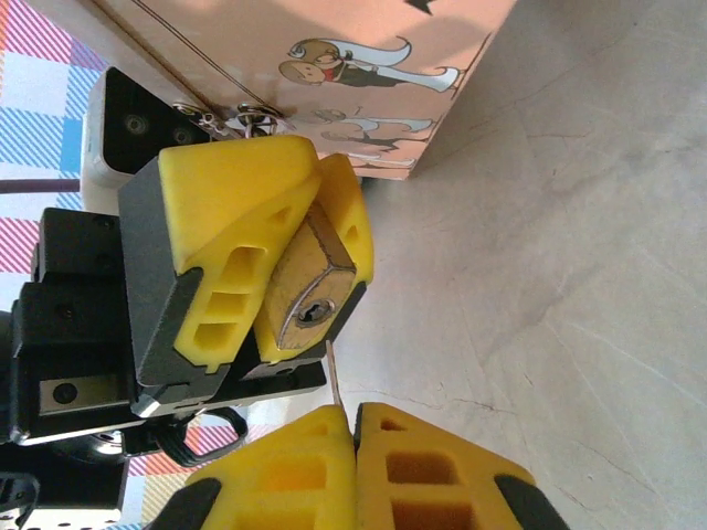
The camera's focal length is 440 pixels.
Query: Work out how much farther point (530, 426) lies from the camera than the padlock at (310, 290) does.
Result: Around 46mm.
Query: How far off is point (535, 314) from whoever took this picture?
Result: Around 148mm.
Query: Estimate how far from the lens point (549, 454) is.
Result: Around 137mm.
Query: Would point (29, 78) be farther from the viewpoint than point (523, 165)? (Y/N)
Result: Y.
